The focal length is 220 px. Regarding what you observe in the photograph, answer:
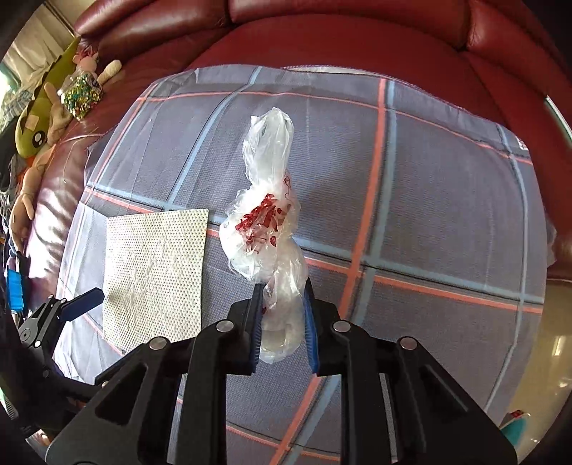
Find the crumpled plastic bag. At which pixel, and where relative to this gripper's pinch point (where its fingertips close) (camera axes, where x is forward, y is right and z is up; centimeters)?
(266, 229), offset (-2.1, -0.9, 3.7)

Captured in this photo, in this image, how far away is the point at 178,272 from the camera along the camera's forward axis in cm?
15.6

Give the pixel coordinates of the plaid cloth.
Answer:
(429, 200)

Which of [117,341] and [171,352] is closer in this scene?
[171,352]

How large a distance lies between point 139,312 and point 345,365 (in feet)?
0.577

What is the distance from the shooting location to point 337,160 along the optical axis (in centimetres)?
16.1

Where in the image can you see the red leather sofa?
[322,39]

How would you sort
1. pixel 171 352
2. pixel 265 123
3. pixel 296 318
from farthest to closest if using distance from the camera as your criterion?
pixel 265 123
pixel 296 318
pixel 171 352

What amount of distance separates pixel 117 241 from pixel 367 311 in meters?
0.232

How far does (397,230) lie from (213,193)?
0.143 metres

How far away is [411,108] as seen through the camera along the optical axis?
178 millimetres

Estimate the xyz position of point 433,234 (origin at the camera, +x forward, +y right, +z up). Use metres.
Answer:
(0.131, 0.109, -0.002)

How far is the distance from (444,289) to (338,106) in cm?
17.8

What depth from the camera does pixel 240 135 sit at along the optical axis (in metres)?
0.186

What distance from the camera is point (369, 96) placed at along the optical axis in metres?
0.193

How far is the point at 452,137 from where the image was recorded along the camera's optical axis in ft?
0.488

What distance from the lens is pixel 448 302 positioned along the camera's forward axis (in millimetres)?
116

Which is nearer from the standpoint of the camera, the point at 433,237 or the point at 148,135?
the point at 433,237

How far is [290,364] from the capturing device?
12.6 cm

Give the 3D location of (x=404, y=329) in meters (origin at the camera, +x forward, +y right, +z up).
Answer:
(0.118, 0.080, -0.065)
